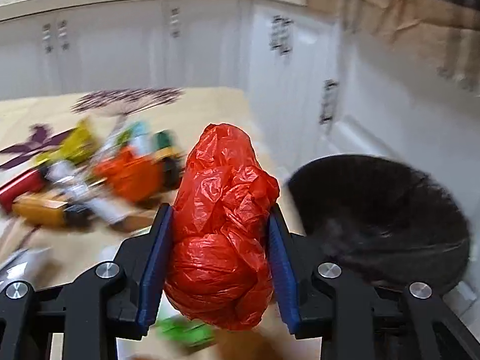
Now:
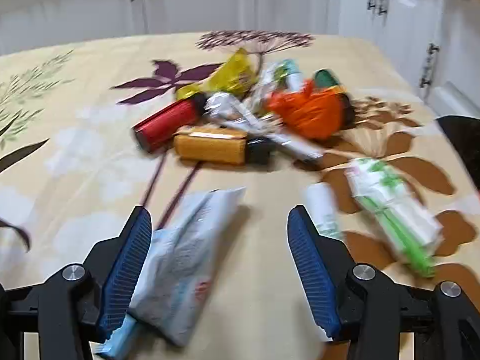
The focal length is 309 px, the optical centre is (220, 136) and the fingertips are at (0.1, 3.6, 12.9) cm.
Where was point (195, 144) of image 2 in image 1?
[28, 210]
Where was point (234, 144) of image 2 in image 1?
[52, 212]
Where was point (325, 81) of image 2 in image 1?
[157, 144]
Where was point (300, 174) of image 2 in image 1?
[109, 236]
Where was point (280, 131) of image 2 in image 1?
[105, 195]
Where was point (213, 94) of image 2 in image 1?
[55, 162]
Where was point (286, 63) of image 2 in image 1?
[134, 126]
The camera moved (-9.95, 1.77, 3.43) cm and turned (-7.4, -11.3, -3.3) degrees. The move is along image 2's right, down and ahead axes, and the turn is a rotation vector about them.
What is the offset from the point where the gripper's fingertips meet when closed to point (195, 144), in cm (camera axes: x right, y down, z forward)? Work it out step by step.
Match in image 1: (28, 210)
Lens distortion: too large to triangulate
Estimated depth ~ 21.6 cm
Right of the camera = (x - centre x) * depth / focal length = (195 - 220) * 21.6 / 309 = -1.7 cm
Down from the camera = (y - centre y) * depth / focal length = (144 - 136) * 21.6 / 309 = 0.6 cm
Offset = (right, down, depth) - fingertips = (-1.7, 0.6, 21.6) - (0.1, 3.6, 12.9) = (-1.8, -3.0, 8.7) cm
Is that point where the fingertips would close? no
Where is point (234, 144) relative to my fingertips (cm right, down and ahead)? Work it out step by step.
Match in image 1: (52, 212)
Lens distortion: too large to triangulate
Estimated depth ~ 21.0 cm
Right of the camera = (x - centre x) * depth / focal length = (234 - 220) * 21.0 / 309 = 1.0 cm
Down from the camera = (y - centre y) * depth / focal length = (144 - 136) * 21.0 / 309 = 0.5 cm
Offset = (right, down, depth) - fingertips = (1.0, 0.5, 21.0) - (0.1, 3.6, 12.9) = (0.9, -3.1, 8.1) cm
Is that point where the fingertips would close? no
